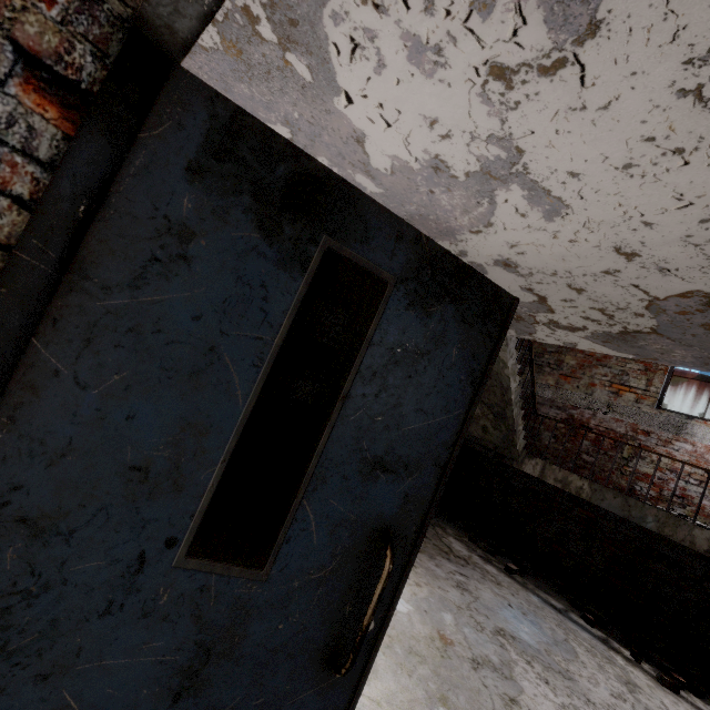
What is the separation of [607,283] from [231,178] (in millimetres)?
3005

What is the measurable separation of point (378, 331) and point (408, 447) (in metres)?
0.38

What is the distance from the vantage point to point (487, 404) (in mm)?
6355

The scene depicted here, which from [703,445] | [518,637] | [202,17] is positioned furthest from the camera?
[703,445]

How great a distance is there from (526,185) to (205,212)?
2.05m

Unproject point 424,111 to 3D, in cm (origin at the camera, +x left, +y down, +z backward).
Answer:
(-38, -135, -196)

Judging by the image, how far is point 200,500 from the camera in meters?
0.90

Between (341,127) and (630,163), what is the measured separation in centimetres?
168

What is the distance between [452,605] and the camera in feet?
12.1

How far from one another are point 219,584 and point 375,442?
559mm

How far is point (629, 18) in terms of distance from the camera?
1226 mm

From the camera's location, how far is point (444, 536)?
19.2ft

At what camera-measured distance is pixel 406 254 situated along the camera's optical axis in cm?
106

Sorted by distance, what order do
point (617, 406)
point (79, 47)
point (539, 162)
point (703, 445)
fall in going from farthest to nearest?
1. point (617, 406)
2. point (703, 445)
3. point (539, 162)
4. point (79, 47)

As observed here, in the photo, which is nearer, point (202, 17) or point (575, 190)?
point (202, 17)

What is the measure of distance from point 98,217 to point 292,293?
1.47 ft

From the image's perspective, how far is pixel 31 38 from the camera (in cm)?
70

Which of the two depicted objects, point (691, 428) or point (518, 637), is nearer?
point (518, 637)

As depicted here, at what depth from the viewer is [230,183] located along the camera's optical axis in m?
0.87

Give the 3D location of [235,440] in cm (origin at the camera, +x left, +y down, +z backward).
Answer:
(31, 22, -92)

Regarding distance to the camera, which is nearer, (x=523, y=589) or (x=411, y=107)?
(x=411, y=107)

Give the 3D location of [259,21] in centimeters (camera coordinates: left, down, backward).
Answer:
(50, -174, -186)

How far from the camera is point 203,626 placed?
0.93 metres
